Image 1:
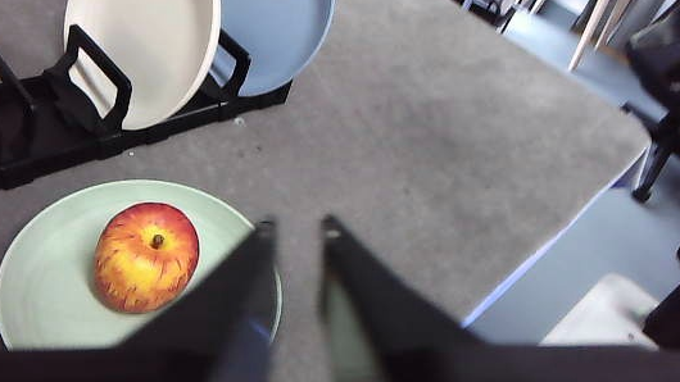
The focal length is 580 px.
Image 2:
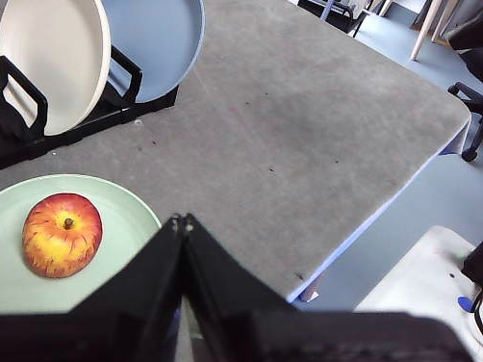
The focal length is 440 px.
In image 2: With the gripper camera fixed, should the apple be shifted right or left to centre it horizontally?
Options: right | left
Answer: right
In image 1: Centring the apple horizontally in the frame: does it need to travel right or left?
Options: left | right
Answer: right
